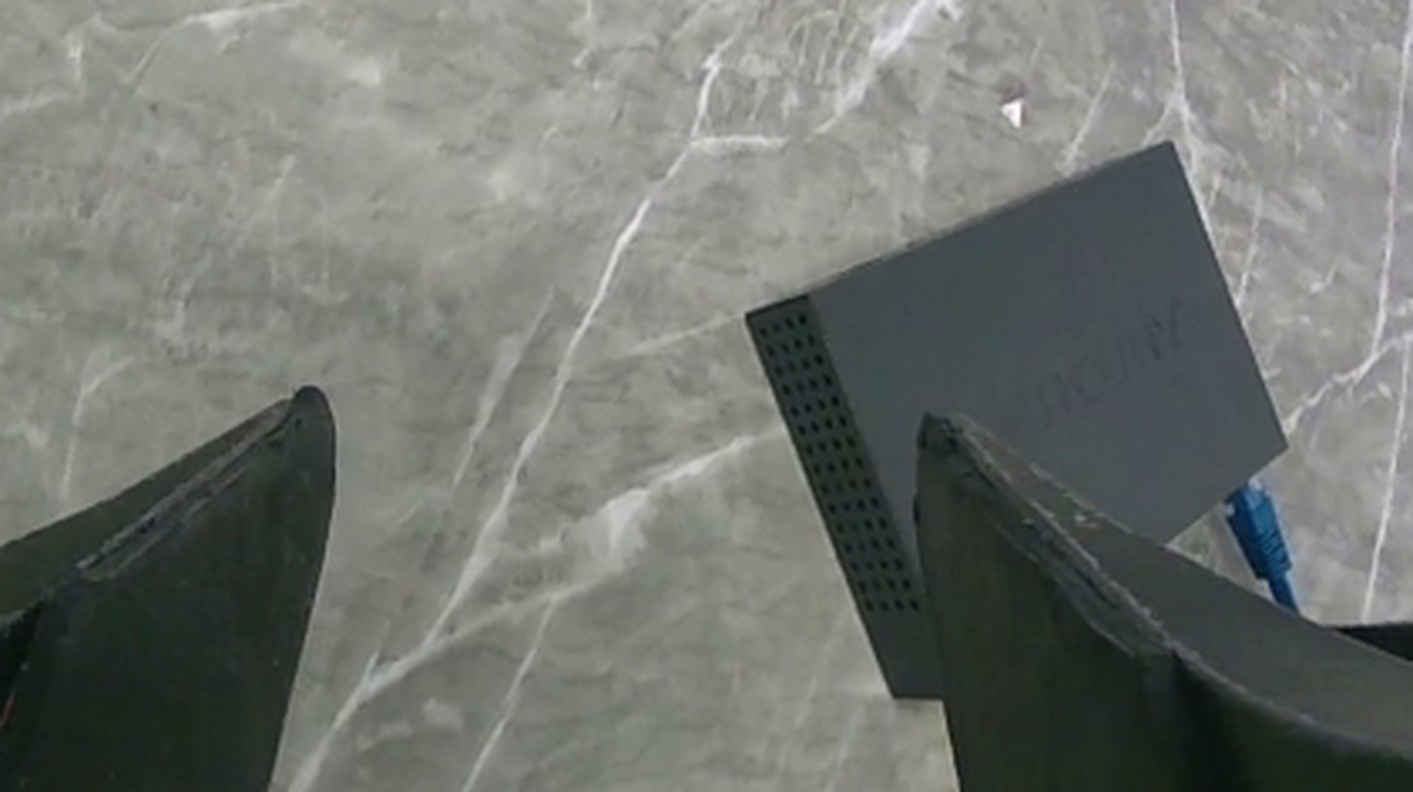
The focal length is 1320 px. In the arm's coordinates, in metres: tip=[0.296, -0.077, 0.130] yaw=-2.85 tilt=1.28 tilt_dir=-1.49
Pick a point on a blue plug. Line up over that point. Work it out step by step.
Blue plug: at (1250, 508)
Going straight down, the gripper lands at: (269, 545)
Error right in the image ≈ 0.283 m
Error up in the image ≈ 0.034 m
Image right, in the arm's axes = (cos(yaw), sin(yaw)) = (cos(-2.85), sin(-2.85)) = (-0.958, -0.287)
Image up, in the arm's axes = (-sin(yaw), cos(yaw)) = (0.287, -0.958)
Move = error right × image right + error up × image up = 0.283 × (-0.958, -0.287) + 0.034 × (0.287, -0.958) = (-0.261, -0.114) m
Target = tip + move = (0.296, -0.077) + (-0.261, -0.114) = (0.035, -0.191) m
Distance to move = √((-0.261)² + (-0.114)²) = 0.285 m
Lined up already (within 0.02 m)? 0.285 ≥ 0.02, so no
